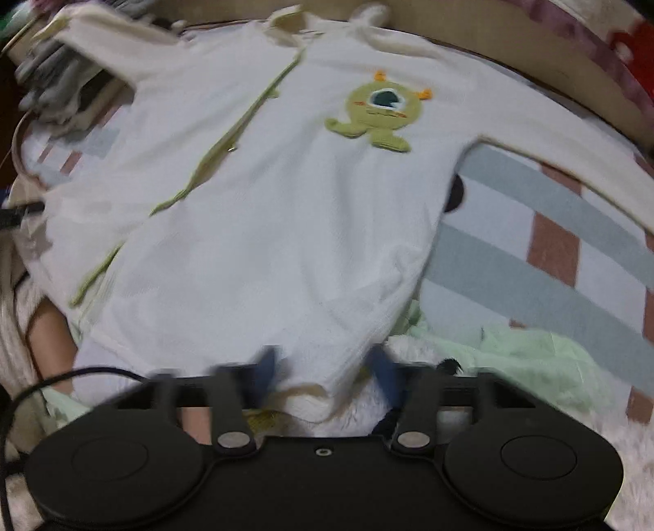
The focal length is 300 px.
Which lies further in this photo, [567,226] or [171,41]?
[171,41]

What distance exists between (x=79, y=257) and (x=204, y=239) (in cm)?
18.1

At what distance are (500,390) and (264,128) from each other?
0.389 metres

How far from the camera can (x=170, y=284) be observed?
10.98 inches

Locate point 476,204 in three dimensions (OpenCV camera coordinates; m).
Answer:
(0.163, -0.081, 0.288)

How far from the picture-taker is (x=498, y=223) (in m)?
0.278

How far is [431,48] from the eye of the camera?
361 millimetres

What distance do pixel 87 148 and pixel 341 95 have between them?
1.694ft

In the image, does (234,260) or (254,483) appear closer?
(254,483)

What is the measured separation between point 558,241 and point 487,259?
10.1cm

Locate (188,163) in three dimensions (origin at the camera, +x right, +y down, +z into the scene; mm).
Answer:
(-183, -158, 362)

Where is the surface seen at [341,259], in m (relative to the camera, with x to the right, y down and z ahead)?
(0.017, -0.020, 0.279)

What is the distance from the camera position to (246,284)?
0.279m

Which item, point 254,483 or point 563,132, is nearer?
point 254,483

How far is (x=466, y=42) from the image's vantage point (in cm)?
36.5

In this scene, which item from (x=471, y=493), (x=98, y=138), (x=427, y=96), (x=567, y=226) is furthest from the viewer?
(x=98, y=138)

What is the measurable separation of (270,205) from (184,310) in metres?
0.140

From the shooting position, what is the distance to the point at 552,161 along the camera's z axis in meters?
0.283

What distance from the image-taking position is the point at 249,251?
0.966 feet

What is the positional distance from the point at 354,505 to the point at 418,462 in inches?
0.67

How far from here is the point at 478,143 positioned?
0.310m

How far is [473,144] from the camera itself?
311mm

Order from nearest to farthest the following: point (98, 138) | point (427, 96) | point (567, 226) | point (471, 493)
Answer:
point (471, 493) < point (567, 226) < point (427, 96) < point (98, 138)
